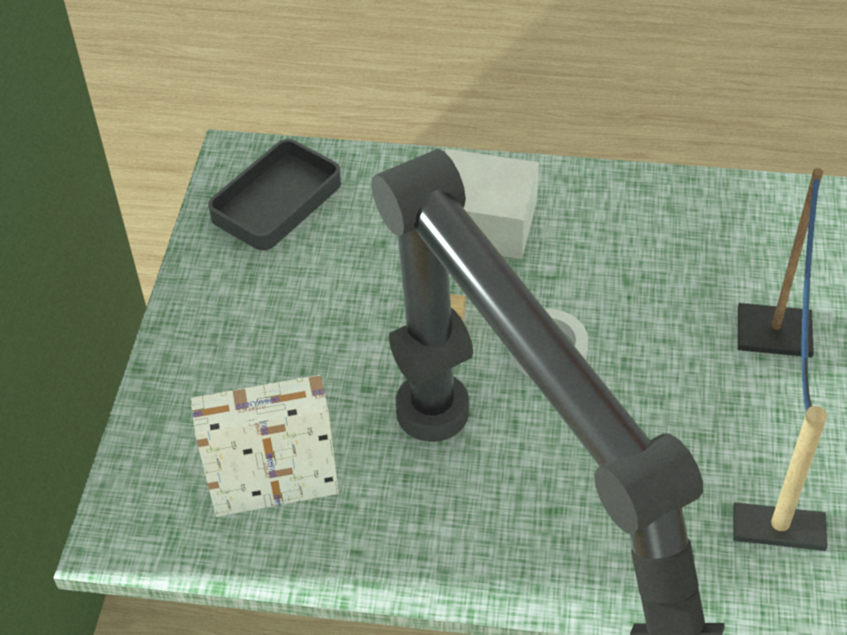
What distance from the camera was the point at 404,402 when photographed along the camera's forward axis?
182.6 centimetres

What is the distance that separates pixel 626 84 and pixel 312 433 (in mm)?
1998

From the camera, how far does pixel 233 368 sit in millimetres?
1914

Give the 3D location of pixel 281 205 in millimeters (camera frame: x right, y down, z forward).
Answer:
(-218, -172, 2112)

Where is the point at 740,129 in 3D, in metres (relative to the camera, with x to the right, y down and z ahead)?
(0.759, -0.451, 3.305)

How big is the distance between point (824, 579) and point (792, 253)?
0.421 metres

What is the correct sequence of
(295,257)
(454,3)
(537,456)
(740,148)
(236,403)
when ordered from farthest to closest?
(454,3) → (740,148) → (295,257) → (537,456) → (236,403)

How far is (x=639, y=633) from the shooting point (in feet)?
4.749

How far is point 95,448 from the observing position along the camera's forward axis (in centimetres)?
240.6

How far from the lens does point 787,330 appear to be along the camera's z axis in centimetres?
191.7

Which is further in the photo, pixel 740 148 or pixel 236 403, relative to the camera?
pixel 740 148

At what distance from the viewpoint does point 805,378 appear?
1.632 m

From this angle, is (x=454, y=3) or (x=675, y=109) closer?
(x=675, y=109)

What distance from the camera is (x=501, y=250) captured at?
2.029m

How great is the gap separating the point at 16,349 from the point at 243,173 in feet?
1.404

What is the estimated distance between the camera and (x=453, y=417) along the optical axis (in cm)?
180.9

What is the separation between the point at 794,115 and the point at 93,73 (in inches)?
68.55
